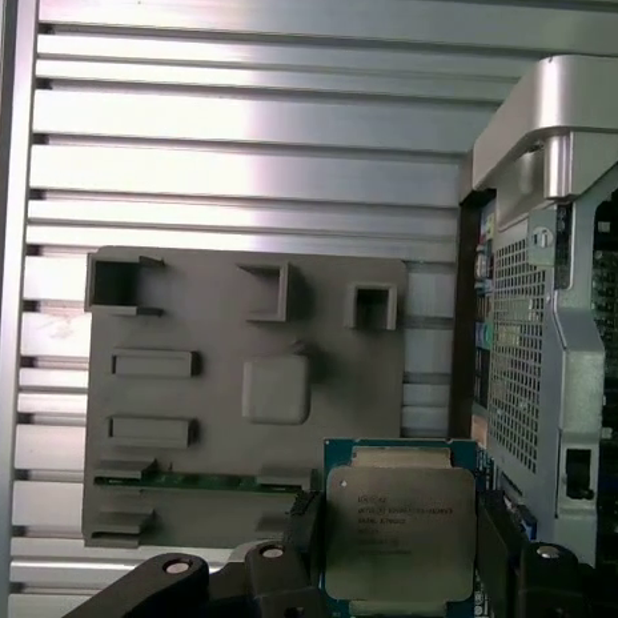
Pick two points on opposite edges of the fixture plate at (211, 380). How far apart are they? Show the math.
Real size ~ 21.8 cm
Edge pixels: (88, 396), (401, 403)
Size in pixels = sqrt((401 - 88)**2 + (403 - 396)**2) = 313 px
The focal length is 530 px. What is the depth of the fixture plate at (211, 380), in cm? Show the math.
Depth = focal length * real size / size in pixels = 530 * 21.8 / 313 = 36.9 cm
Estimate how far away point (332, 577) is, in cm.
15.0
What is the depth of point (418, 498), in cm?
15.0
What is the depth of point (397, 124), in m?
0.38
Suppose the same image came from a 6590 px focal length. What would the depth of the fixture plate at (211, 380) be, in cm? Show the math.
Depth = focal length * real size / size in pixels = 6590 * 21.8 / 313 = 459.0 cm
